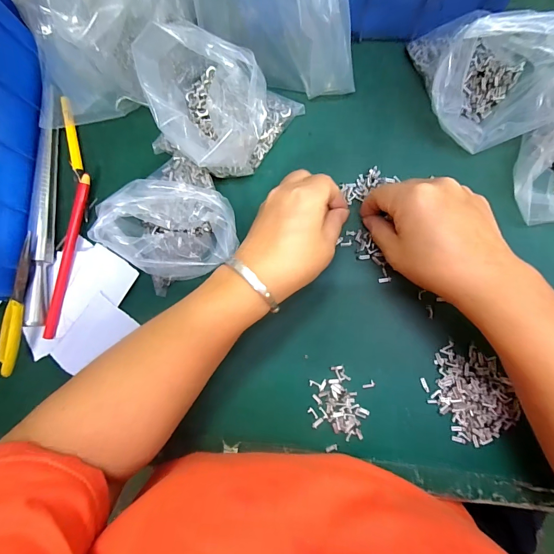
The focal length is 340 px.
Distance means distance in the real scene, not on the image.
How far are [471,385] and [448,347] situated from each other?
1.30 inches

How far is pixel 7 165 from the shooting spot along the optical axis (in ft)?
1.016

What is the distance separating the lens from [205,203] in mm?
272

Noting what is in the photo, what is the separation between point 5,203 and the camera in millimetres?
316

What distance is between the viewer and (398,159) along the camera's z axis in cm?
30.5

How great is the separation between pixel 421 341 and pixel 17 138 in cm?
41.2

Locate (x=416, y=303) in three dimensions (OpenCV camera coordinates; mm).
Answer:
(120, 22, 291)

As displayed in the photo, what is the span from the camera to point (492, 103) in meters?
0.297

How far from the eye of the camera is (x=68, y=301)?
0.323 m

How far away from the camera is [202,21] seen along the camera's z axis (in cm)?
28.5

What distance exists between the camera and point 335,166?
1.034ft

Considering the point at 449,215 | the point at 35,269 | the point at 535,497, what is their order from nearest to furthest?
the point at 449,215
the point at 535,497
the point at 35,269

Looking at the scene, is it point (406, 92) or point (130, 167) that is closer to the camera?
point (406, 92)

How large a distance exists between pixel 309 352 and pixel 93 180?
0.269 m

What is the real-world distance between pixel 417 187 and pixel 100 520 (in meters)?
0.285

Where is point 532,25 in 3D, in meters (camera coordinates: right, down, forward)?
(0.167, -0.164, 0.219)

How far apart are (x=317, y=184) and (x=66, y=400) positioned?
0.222m

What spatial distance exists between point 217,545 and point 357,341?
0.177 metres

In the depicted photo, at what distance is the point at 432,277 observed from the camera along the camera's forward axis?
0.227 meters

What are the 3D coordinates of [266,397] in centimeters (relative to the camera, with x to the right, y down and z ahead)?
(-0.9, 10.7, 30.2)

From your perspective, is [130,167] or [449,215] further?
[130,167]

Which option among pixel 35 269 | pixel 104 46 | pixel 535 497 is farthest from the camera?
pixel 35 269

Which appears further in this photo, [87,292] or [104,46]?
[87,292]
